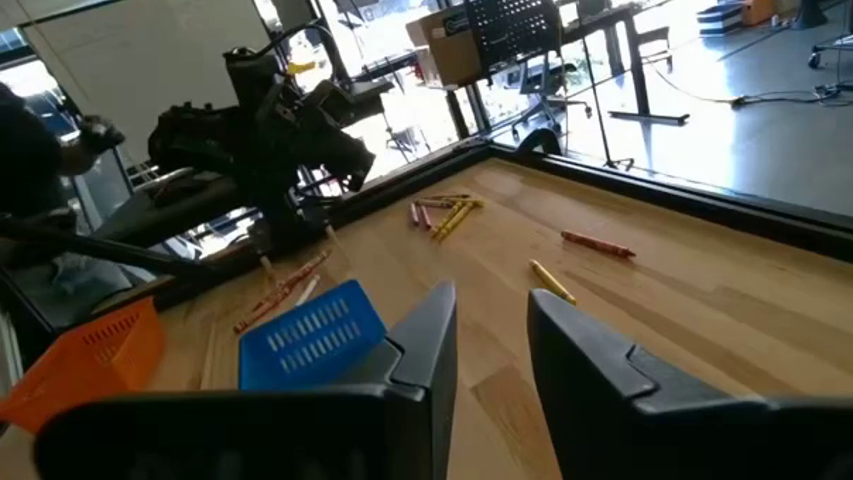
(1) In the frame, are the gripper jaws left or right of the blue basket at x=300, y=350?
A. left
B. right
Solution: B
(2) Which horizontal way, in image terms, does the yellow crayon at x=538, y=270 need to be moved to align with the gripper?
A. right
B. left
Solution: B
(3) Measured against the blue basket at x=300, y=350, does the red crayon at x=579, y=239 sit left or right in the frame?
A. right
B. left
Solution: A
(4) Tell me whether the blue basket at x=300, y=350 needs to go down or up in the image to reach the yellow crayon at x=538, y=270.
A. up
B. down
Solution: A
